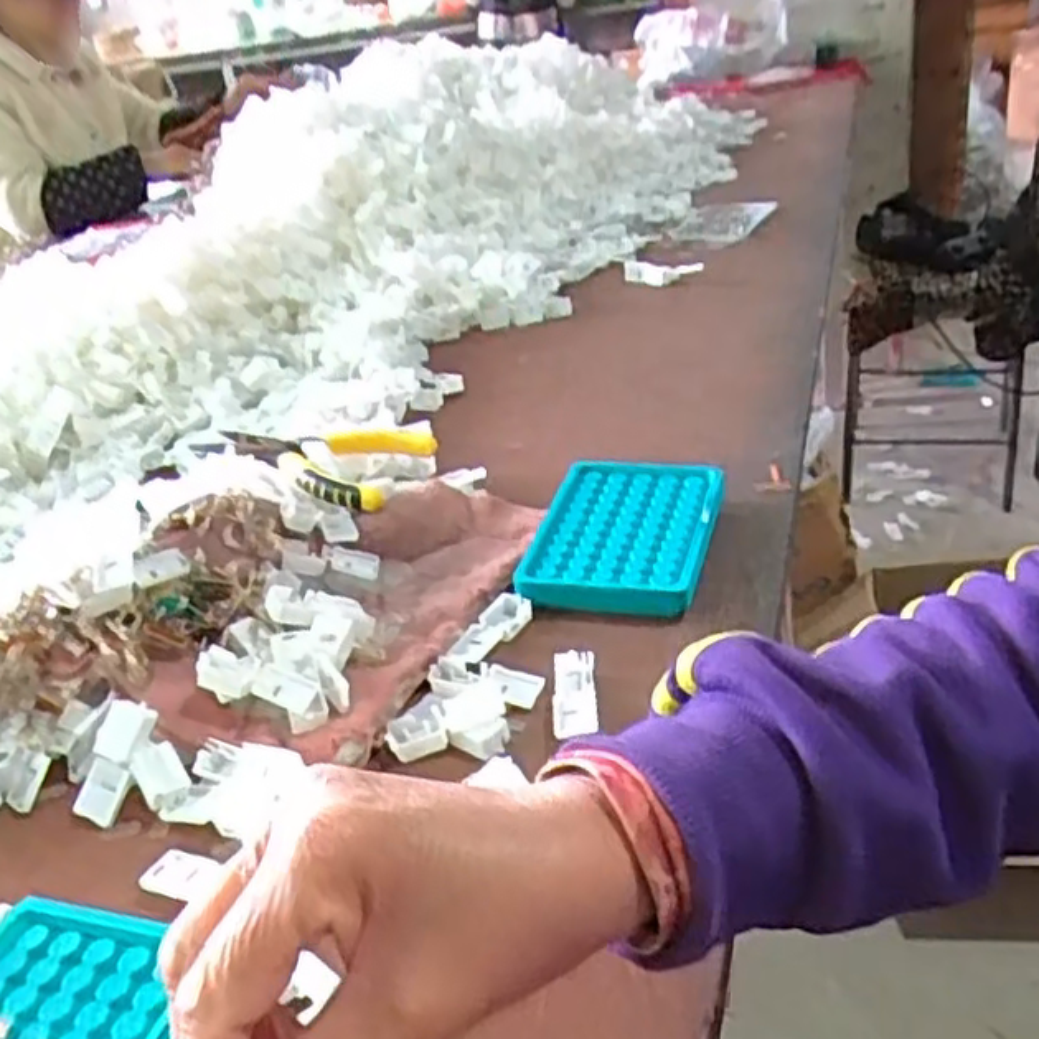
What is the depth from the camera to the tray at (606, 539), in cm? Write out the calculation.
Opposite edges: (514, 590), (723, 472)
Actual size across the line of sight ≈ 13.9 cm
Size in pixels = √((723 - 514)² + (590 - 472)²) = 240 px
Focal length ≈ 1020 px
Distance from the camera = focal length × actual size / size in pixels = 1020 × 13.9 / 240 = 59.1 cm
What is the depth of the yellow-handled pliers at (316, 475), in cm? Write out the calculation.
Opposite edges: (237, 452), (438, 444)
Actual size across the line of sight ≈ 13.5 cm
Size in pixels = √((438 - 237)² + (452 - 444)²) = 201 px
Distance from the camera = focal length × actual size / size in pixels = 1020 × 13.5 / 201 = 68.5 cm
